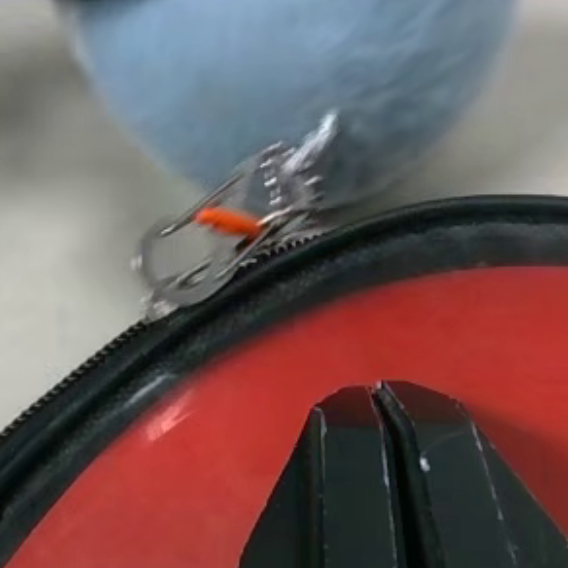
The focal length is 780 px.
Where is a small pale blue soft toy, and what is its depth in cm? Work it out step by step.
Pixel: (368, 10)
Opposite edges: (74, 35), (504, 35)
Apparent size = 504 − 74 = 430 px
Actual size ≈ 6.8 cm
Distance = focal length × actual size ÷ apparent size = 780 × 6.8 ÷ 430 = 12.3 cm
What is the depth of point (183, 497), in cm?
10.6
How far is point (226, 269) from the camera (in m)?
0.117
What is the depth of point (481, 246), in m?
0.116
